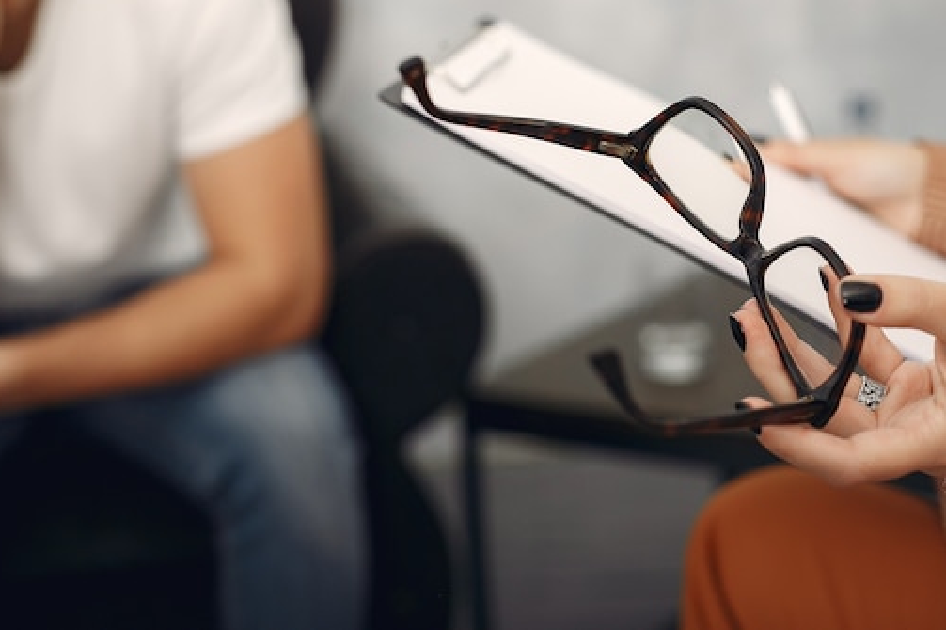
Question: In the real world, how long is the eyeglasses @ x=715, y=228? A rough figure will do.
Answer: 193 millimetres.

